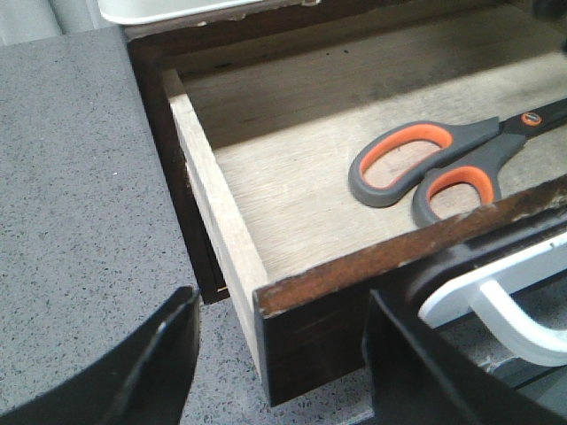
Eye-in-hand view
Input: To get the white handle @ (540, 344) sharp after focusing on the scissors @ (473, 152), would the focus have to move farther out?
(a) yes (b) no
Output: (b)
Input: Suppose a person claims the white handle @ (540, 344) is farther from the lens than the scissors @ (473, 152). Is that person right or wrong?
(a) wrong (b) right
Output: (a)
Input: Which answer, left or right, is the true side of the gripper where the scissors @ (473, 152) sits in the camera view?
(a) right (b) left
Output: (a)
